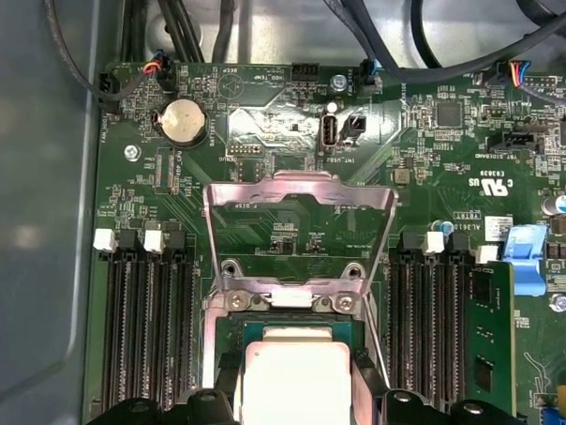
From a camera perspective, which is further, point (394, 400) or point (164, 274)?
point (164, 274)

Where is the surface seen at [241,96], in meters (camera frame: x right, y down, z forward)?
(-0.019, -0.054, 0.173)

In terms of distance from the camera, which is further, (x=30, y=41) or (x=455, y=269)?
(x=455, y=269)

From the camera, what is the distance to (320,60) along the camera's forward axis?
18.9 cm

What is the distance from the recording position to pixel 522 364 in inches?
6.52

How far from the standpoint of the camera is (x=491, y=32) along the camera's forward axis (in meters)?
0.19

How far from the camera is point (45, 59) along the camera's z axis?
0.13 metres

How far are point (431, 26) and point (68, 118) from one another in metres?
0.18

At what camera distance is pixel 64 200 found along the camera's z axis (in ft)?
0.48

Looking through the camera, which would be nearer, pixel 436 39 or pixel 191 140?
pixel 191 140

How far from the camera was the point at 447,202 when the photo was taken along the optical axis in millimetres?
171

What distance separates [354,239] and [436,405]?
79 millimetres

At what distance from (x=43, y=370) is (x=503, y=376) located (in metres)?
0.17

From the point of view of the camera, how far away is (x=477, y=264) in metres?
0.15

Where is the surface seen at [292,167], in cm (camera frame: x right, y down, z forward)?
(0.4, -2.1, 17.1)

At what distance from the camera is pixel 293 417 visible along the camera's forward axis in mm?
143

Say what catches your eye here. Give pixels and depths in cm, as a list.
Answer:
- cpu cover (300, 188): 11.4 cm

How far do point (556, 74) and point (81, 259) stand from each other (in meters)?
0.23
